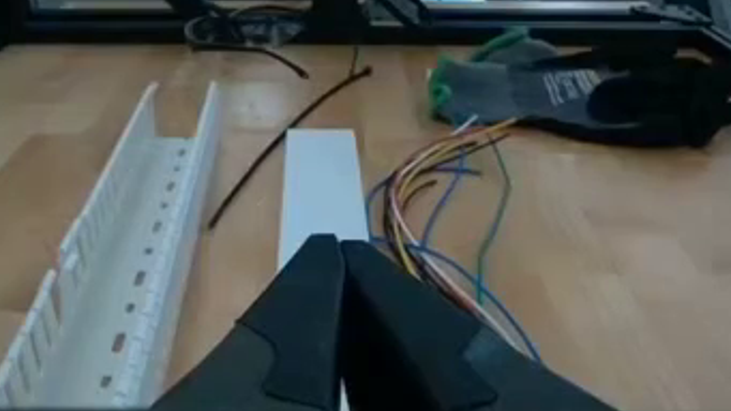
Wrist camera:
how far away is point (95, 43) from the camera in this shot
Answer: 71.4 centimeters
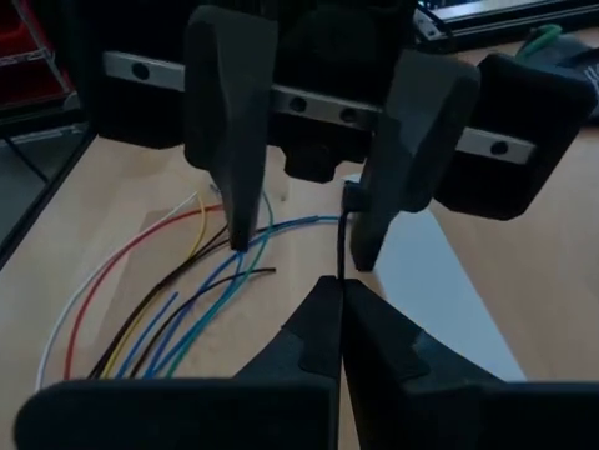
how far away is point (559, 56) from the camera in this shot
Answer: 38.9 centimeters
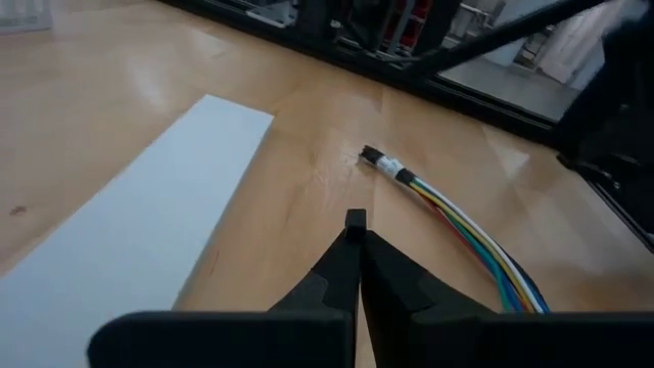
how far away is point (345, 37) from the camera in this shot
Answer: 43.7 centimeters
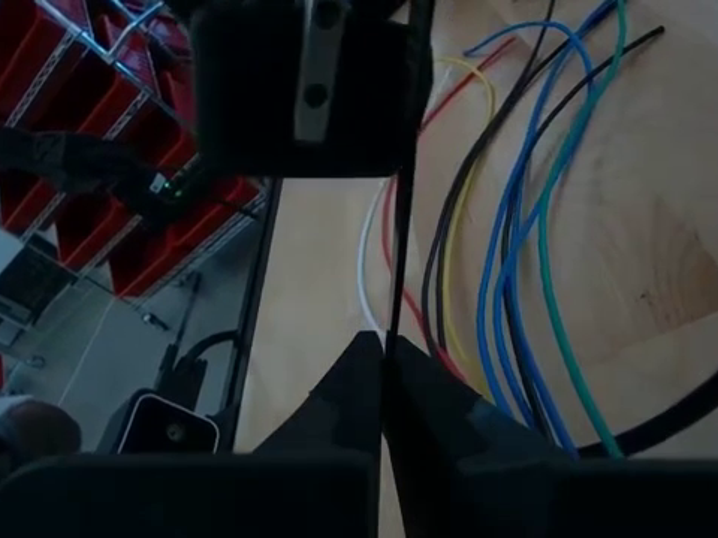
how far away is point (561, 326) from the camera in this shot
Answer: 15.3 centimeters
